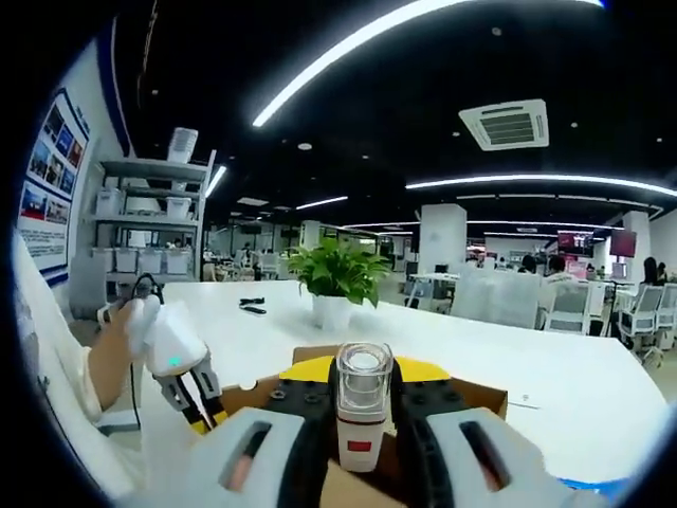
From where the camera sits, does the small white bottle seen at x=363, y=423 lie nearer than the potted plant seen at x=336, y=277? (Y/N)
Y
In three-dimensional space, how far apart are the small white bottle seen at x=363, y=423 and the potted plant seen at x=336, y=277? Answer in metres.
0.65
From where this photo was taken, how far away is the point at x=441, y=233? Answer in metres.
5.24
